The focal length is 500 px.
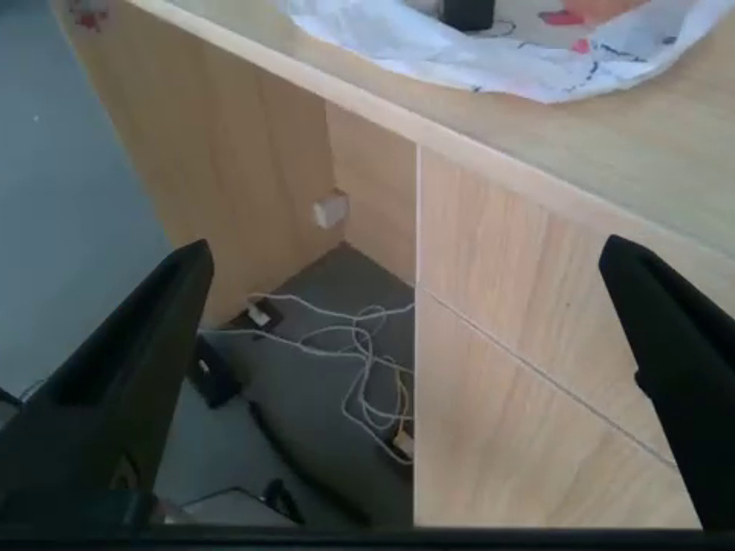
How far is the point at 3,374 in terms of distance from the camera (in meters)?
1.40

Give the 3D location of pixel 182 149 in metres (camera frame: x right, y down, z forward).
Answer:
(-0.385, -0.265, 1.055)

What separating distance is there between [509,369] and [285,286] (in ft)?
3.90

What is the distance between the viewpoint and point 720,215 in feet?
0.71

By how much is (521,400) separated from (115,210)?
5.777 feet

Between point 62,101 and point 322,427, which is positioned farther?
point 62,101

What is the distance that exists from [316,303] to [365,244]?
0.23 m

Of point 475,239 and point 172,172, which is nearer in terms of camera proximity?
point 475,239

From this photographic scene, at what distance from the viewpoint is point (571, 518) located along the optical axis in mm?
409

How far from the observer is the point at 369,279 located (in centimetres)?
144.8

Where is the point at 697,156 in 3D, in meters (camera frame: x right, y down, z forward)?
(0.161, -0.058, 0.242)

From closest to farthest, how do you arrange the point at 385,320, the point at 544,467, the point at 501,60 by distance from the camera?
1. the point at 501,60
2. the point at 544,467
3. the point at 385,320

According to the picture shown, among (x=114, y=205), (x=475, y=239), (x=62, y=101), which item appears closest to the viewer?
(x=475, y=239)

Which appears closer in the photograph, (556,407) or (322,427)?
(556,407)

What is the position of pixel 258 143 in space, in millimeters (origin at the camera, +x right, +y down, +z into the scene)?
(-252, -307, 1167)

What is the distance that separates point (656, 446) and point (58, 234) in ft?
6.26

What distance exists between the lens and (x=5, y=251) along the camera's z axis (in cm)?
173.0

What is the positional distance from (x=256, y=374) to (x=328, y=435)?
268mm

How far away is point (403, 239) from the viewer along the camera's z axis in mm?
1301

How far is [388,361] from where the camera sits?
50.30 inches

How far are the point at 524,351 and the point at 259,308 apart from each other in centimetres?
119.6

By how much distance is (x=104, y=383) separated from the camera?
8.0cm

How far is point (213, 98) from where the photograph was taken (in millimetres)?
1039
